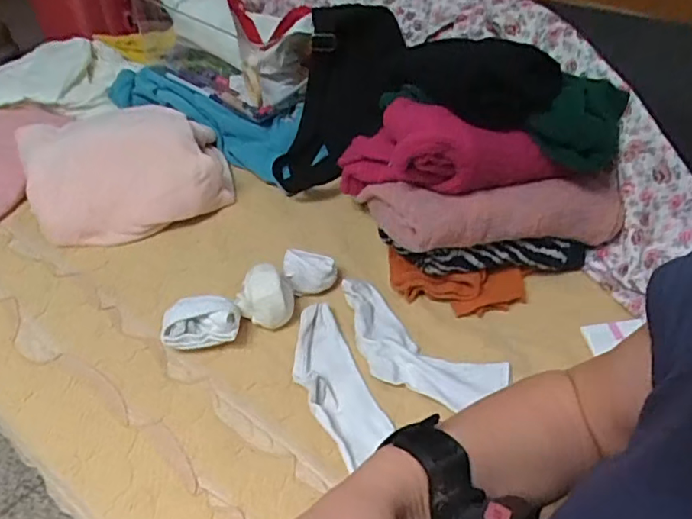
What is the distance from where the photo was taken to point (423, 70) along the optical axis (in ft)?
2.535

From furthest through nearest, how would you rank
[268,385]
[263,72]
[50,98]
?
[50,98] → [263,72] → [268,385]

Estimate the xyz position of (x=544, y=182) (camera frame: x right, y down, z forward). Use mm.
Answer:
(254, -98, 714)

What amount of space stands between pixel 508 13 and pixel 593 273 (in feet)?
1.296

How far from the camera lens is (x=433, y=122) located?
639 mm

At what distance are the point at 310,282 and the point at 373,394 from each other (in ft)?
0.581

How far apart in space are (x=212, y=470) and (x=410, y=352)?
265mm

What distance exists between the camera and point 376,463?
305 mm

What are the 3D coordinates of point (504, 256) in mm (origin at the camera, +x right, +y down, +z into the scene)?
(207, -4, 727)

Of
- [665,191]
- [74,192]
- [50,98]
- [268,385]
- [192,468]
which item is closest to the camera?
[192,468]

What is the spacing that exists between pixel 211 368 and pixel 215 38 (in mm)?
569

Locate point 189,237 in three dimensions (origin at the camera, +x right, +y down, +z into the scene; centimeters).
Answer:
(-24.1, -3.4, 86.0)

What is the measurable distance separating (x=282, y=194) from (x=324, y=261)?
0.636 ft

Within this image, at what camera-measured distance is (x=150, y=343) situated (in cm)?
71.4

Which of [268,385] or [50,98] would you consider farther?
[50,98]

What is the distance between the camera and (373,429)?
61.3 centimetres

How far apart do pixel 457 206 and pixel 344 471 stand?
0.327 meters

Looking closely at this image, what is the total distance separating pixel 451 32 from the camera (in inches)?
33.66

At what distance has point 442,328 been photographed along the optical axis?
0.725m

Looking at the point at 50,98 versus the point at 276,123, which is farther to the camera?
the point at 50,98

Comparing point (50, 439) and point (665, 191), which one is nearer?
point (50, 439)

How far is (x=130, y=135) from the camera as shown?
86.2 cm

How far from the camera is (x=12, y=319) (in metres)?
0.751
